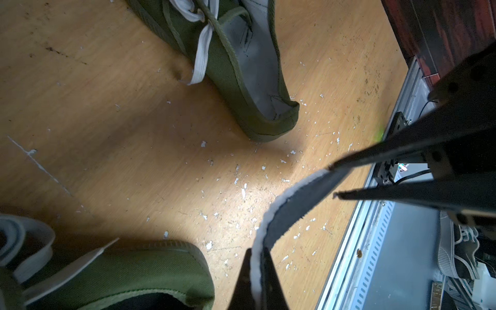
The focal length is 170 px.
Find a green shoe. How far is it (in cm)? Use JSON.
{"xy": [202, 38], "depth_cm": 14.2}
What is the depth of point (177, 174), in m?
0.200
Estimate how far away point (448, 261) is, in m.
0.540
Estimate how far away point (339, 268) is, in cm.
34.4
